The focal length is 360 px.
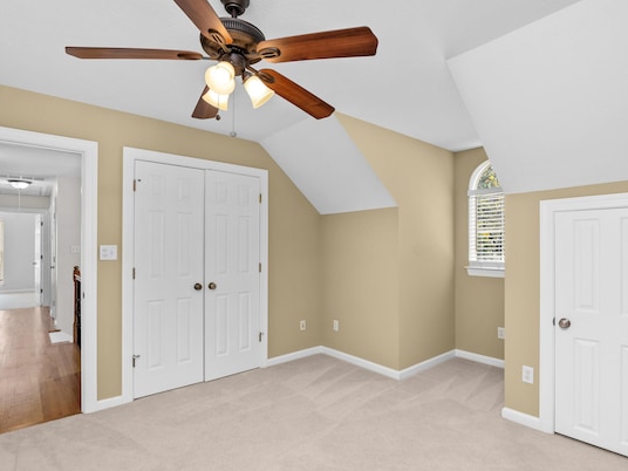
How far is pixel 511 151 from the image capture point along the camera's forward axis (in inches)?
97.7

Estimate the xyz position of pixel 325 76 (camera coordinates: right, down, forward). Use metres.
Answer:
(0.08, -1.07, 2.44)

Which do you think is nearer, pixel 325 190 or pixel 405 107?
pixel 405 107

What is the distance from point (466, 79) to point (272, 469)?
2.65 m

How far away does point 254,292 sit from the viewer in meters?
3.94

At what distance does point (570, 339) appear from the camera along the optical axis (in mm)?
2448

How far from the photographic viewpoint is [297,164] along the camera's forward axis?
3962 mm

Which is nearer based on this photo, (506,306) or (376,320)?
(506,306)

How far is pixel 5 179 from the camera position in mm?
5956

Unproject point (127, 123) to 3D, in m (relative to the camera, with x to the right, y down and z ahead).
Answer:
(-1.60, -0.96, 3.17)

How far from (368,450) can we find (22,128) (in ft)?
11.0

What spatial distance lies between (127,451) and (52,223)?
20.6ft

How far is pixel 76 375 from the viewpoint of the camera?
3.79m

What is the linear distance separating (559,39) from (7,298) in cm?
1194

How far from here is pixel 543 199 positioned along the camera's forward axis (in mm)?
2583

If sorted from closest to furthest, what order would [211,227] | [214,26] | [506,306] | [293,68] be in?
1. [214,26]
2. [293,68]
3. [506,306]
4. [211,227]

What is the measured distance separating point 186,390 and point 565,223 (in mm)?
3399

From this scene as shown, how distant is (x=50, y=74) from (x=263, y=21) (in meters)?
1.65

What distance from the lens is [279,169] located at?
13.7ft

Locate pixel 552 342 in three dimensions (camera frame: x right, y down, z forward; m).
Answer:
(1.72, 0.77, 2.52)

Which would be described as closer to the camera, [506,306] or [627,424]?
[627,424]

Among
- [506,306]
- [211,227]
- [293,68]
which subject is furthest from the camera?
[211,227]

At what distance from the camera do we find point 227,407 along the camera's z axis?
299cm
